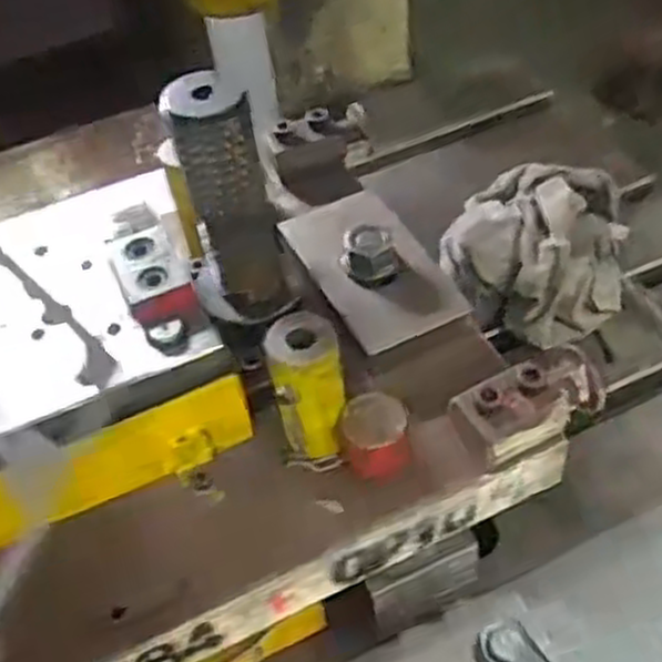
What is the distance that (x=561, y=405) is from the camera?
521 mm

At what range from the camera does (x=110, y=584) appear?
1.694 feet

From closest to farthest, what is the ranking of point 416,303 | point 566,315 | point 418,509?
point 418,509, point 416,303, point 566,315

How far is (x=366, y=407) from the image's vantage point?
0.52 meters

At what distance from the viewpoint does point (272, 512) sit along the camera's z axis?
54.0 centimetres

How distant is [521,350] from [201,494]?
34.0cm

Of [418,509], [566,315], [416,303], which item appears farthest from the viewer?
[566,315]

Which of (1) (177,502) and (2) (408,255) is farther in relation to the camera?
(2) (408,255)

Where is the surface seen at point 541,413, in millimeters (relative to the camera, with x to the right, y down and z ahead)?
(126, 49, 519)

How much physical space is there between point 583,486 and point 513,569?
89 millimetres

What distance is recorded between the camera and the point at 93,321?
526 mm

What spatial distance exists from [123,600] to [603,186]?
0.60 metres

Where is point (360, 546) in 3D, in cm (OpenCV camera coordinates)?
(1.8, 12.8, 51.5)

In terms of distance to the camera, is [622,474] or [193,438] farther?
[622,474]

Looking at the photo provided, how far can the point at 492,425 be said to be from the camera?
50.9cm

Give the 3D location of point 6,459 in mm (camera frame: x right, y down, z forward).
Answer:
(-146, 58, 398)

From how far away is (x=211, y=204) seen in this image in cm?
51.0

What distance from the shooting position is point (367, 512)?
53.0 centimetres

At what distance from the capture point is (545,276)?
74.2 centimetres

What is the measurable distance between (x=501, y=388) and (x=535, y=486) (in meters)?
0.08

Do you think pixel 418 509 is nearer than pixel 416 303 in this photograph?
Yes

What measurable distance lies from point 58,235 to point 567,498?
40.7 cm

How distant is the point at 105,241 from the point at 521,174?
411 millimetres
